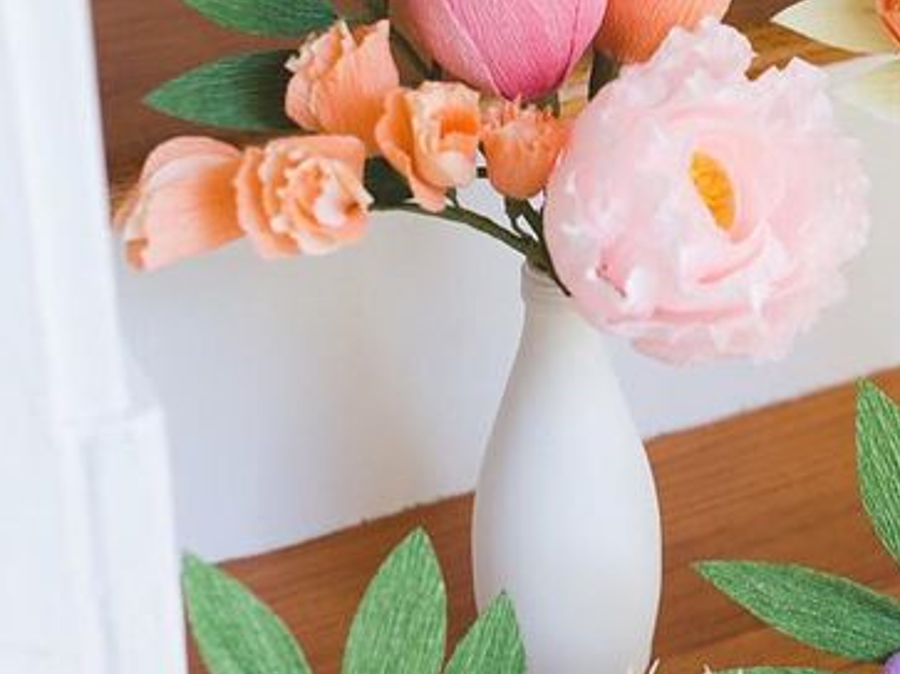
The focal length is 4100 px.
Not the length, the width: how wide is the pink rose bloom at 707,201? Tell me briefly.
The pink rose bloom at 707,201 measures 0.11 m across.

camera to the white ceramic vase at 566,511 distance pls
Use a full sentence.
The picture puts the white ceramic vase at 566,511 at a depth of 1.62 m.

Let me know the depth of the pink rose bloom at 707,201. Use a full sentence.
The picture puts the pink rose bloom at 707,201 at a depth of 1.45 m.

